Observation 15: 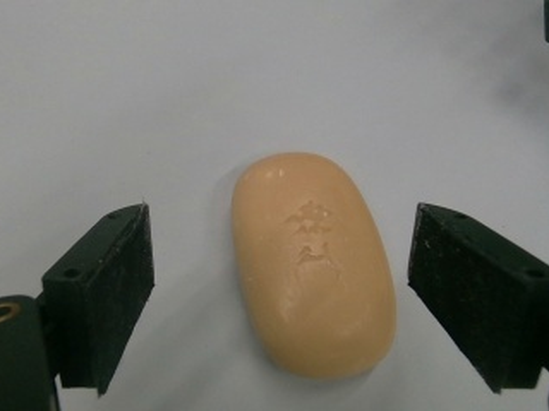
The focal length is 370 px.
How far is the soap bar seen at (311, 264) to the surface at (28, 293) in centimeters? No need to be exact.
Roughly 11 centimeters.
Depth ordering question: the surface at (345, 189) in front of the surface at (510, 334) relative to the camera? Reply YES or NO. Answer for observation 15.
NO.
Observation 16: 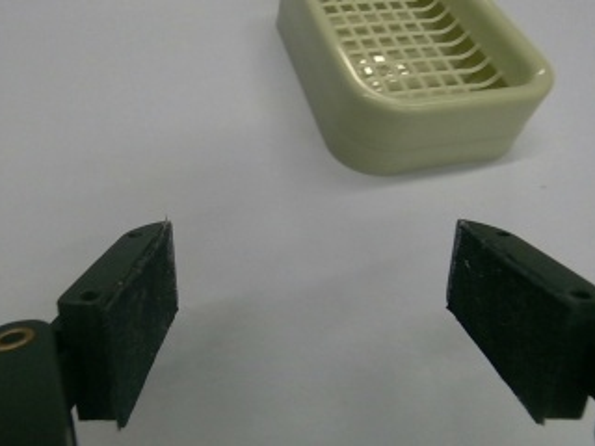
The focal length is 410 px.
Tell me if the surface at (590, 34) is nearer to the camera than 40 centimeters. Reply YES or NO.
YES.
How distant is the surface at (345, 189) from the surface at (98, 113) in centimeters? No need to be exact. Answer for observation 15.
Roughly 13 centimeters.
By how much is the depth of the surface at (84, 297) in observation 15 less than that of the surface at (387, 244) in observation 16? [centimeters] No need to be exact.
8 centimeters.
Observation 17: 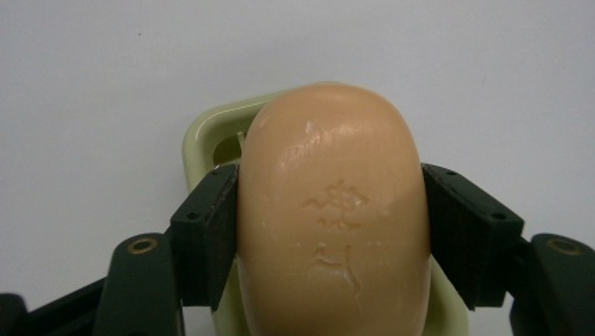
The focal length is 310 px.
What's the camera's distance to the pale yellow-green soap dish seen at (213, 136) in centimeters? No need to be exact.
Roughly 13 centimeters.
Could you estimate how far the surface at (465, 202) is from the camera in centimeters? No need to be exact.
Roughly 7 centimeters.
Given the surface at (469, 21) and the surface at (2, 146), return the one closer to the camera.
The surface at (2, 146).
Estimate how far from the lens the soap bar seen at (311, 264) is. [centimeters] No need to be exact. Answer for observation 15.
Roughly 13 centimeters.
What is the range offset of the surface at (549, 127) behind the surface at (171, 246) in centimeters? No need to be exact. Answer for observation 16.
Roughly 10 centimeters.
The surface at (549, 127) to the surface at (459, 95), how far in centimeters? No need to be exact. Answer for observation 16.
Roughly 7 centimeters.
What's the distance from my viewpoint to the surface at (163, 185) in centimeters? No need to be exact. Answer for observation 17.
Roughly 15 centimeters.
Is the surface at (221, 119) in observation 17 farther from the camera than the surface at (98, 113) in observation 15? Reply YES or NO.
NO.
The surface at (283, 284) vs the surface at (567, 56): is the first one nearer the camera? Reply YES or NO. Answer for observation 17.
YES.
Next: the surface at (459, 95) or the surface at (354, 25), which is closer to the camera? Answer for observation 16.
The surface at (459, 95).
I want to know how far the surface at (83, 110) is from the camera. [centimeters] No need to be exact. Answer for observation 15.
Roughly 18 centimeters.
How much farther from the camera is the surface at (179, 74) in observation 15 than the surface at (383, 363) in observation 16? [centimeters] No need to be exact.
8 centimeters.
